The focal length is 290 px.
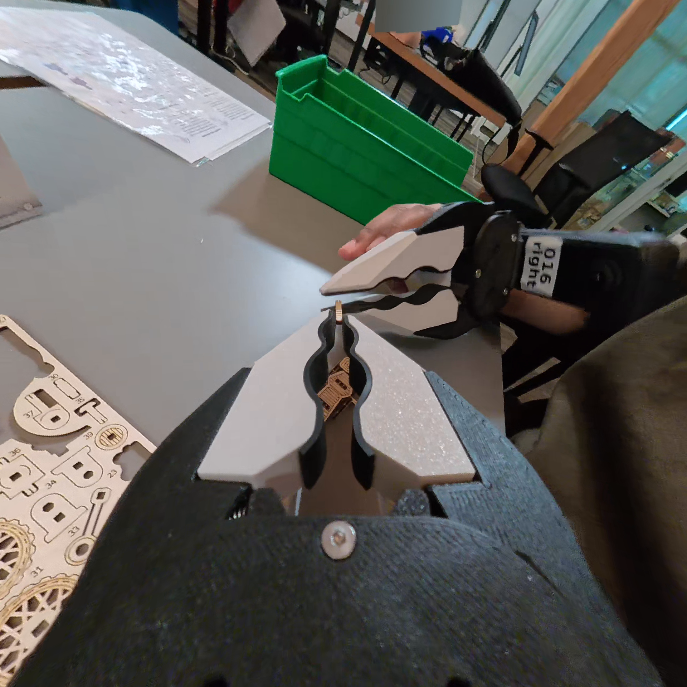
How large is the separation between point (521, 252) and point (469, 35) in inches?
273.07

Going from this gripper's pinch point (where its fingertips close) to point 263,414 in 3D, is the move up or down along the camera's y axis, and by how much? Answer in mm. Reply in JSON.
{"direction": "down", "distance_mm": 34}

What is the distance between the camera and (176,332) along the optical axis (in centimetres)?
20.8

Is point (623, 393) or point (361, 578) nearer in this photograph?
point (361, 578)

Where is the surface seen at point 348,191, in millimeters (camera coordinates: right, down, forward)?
(7, -197, 372)

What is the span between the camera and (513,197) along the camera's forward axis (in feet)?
5.649

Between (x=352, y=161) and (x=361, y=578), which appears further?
(x=352, y=161)

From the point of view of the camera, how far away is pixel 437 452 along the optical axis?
70 millimetres

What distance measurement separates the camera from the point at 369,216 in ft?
1.295

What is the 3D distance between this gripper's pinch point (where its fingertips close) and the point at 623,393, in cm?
22.8

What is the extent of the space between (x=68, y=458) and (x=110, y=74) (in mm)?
462

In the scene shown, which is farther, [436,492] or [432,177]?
[432,177]

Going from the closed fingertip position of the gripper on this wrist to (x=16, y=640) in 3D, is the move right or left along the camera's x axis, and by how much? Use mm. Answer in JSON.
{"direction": "left", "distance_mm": 126}

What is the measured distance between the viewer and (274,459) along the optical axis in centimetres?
6.7

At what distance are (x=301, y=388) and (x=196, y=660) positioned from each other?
0.058 metres

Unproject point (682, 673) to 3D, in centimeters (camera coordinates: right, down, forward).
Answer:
(16.8, 16.4, 14.3)

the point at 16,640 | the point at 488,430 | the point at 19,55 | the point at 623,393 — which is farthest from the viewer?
the point at 19,55

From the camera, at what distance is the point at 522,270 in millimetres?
223

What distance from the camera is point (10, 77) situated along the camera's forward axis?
28.0 cm

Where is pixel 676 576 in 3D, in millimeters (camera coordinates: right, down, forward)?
(179, 126, 155)

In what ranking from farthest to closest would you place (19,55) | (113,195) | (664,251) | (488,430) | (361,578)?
1. (19,55)
2. (113,195)
3. (664,251)
4. (488,430)
5. (361,578)

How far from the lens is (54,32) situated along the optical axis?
0.353 meters

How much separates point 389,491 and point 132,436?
0.159m

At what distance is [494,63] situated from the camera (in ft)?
15.902

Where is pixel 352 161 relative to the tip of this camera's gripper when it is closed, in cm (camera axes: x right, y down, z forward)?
(1.1, -20.2, 19.0)

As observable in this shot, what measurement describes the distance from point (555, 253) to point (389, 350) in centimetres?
16.1

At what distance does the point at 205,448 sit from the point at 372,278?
0.118 metres
